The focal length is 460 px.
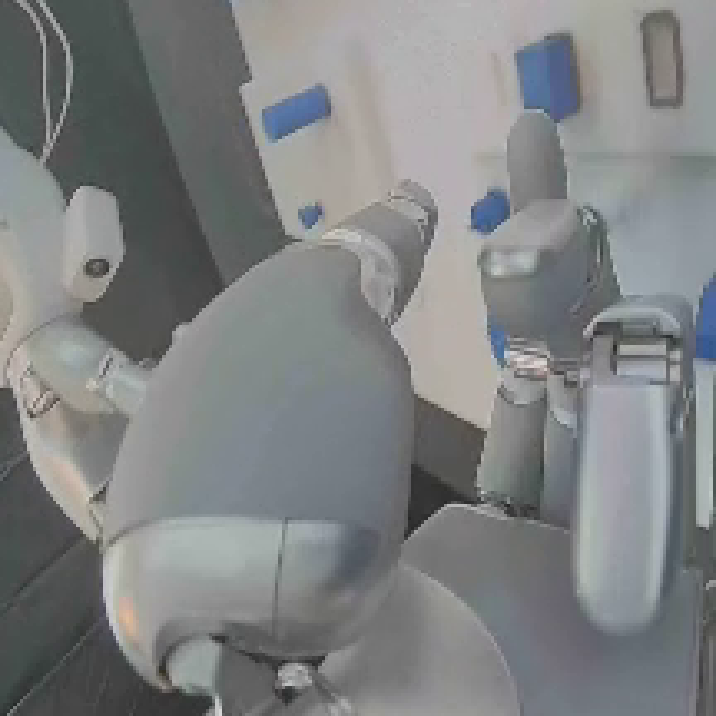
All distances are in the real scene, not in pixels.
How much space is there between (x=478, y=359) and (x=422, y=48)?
144 mm

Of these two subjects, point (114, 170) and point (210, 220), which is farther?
point (114, 170)

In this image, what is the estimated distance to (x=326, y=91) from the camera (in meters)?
0.234

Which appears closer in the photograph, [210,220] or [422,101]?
[422,101]

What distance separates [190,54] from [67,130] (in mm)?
582

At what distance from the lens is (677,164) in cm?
11.1

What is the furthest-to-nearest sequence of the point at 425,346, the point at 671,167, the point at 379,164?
1. the point at 425,346
2. the point at 379,164
3. the point at 671,167

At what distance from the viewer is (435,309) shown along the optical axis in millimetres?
266

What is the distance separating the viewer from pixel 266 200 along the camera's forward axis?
422 mm

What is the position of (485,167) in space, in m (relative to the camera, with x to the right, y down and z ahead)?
(0.054, -0.066, 0.182)

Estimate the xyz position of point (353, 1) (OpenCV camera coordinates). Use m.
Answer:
(-0.008, -0.140, 0.196)

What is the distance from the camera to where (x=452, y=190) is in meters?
0.204

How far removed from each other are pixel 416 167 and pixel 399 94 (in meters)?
0.031

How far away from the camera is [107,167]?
2.805ft

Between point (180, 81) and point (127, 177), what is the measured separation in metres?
0.485

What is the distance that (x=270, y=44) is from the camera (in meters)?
0.280

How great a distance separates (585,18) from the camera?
4.35 inches

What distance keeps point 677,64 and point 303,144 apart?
23.4cm

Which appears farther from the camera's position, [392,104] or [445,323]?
[445,323]

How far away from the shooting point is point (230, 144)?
0.437 metres

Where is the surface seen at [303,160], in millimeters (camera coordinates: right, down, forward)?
(-40, -105, 294)

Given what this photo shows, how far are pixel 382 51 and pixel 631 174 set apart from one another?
12.9 centimetres

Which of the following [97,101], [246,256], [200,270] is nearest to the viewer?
[246,256]
